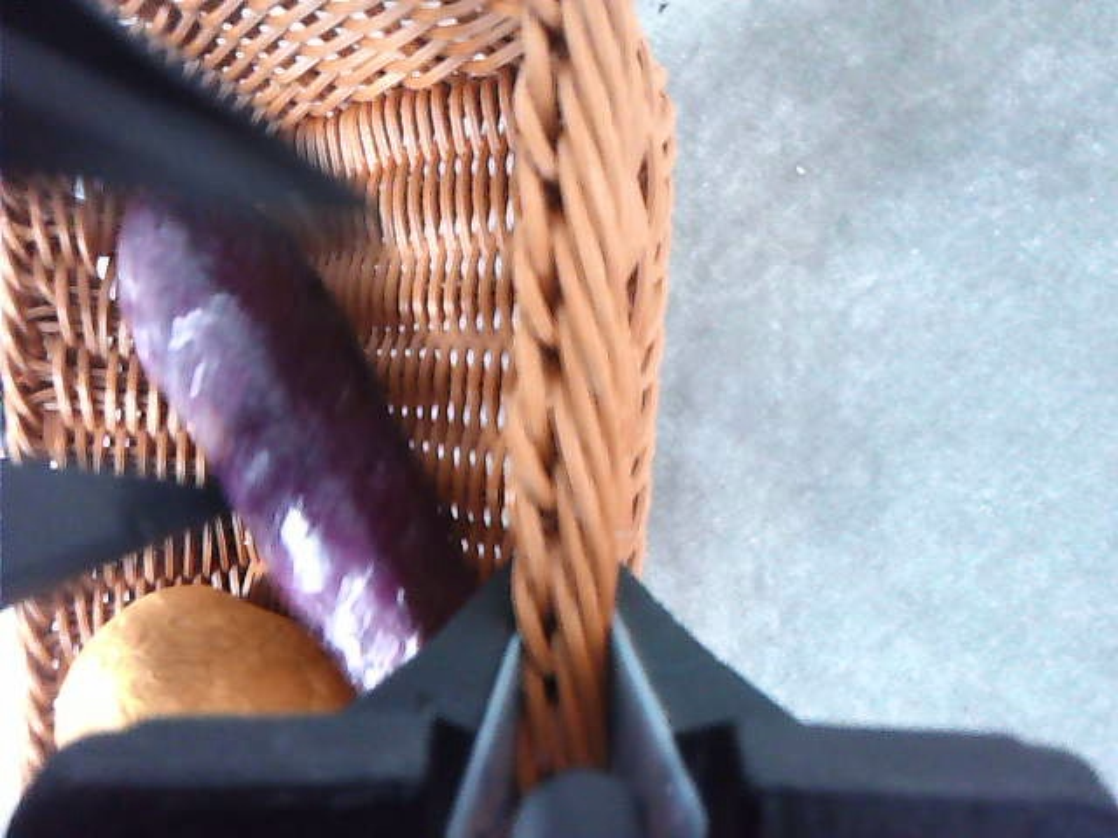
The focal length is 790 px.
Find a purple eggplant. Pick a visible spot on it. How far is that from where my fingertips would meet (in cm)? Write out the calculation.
Where the fingertips would meet: pixel (572, 568), depth ≈ 13.4 cm
Purple eggplant: pixel (247, 344), depth ≈ 17.6 cm
Forward = object depth - fingertip depth = 17.6 - 13.4 = 4.2 cm
Right of the fingertips ≈ -7.2 cm
Down from the fingertips ≈ -4.2 cm
Total distance = sqrt(forward^2 + right^2 + down^2) = sqrt(4.2^2 + (-7.2)^2 + (-4.2)^2) = 9.3 cm
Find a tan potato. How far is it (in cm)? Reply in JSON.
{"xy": [193, 650], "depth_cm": 17.3}
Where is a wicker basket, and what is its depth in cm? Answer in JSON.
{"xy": [530, 103], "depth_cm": 10.0}
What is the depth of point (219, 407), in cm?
17.6
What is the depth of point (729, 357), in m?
0.25
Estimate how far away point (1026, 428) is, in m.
0.21
